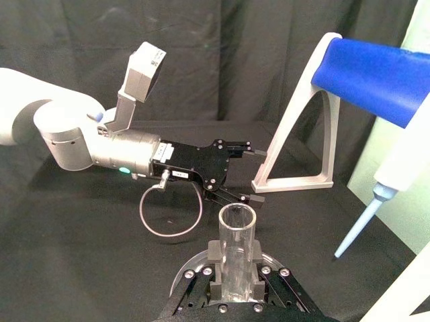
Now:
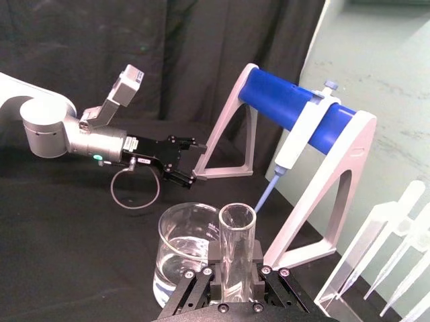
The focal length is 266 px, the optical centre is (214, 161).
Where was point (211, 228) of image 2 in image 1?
hidden
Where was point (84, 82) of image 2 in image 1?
hidden
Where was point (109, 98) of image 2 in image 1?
[120, 92]
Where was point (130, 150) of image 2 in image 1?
[162, 161]
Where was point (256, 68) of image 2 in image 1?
[339, 37]
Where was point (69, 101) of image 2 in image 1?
[98, 103]
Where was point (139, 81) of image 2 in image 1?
[156, 64]
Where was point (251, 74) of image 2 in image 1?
[331, 47]
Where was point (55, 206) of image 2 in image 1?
[84, 226]
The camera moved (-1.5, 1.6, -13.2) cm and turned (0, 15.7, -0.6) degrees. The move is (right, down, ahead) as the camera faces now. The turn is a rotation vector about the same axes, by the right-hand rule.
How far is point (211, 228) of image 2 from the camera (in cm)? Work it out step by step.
Match in image 1: hidden, so can't triangulate
Estimated depth ≈ 36.0 cm
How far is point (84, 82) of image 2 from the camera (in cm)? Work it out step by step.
Match in image 1: hidden, so can't triangulate
Estimated depth ≈ 77.5 cm
